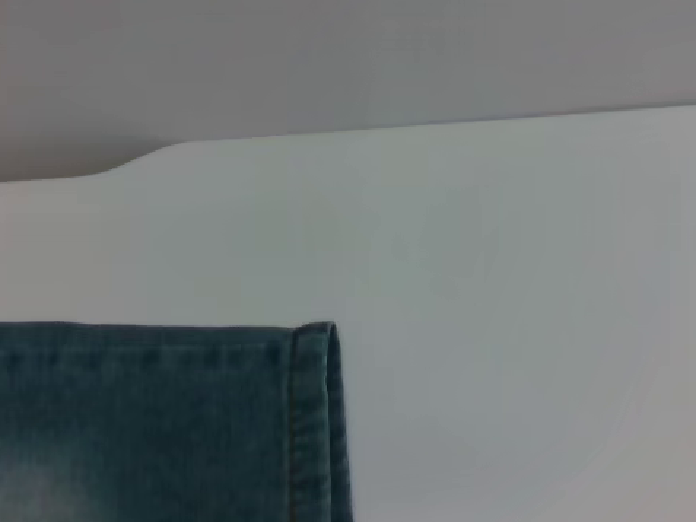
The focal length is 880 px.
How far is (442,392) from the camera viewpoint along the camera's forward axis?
1.258 ft

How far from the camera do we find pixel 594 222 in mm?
442

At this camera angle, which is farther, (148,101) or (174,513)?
(148,101)

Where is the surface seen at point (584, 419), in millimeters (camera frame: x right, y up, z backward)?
(99, -66, -368)

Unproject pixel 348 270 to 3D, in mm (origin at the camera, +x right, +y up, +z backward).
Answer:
(0, -5, -436)

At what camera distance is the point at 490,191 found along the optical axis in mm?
464

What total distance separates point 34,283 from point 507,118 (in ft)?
0.88

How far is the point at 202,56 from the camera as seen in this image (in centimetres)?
46.8

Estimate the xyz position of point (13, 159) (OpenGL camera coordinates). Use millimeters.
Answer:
(-193, 59, -525)

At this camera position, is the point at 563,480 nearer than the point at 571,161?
Yes

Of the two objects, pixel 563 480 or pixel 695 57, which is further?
pixel 695 57

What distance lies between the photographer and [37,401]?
0.40 m

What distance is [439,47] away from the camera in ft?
1.50

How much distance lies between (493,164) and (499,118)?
0.04 meters

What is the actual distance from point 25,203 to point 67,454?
16.8 cm

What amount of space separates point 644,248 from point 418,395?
0.14 m

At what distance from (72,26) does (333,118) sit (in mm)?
144

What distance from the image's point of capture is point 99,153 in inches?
20.54

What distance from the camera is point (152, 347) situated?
0.41m

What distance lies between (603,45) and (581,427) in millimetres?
206

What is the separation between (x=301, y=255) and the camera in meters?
0.45
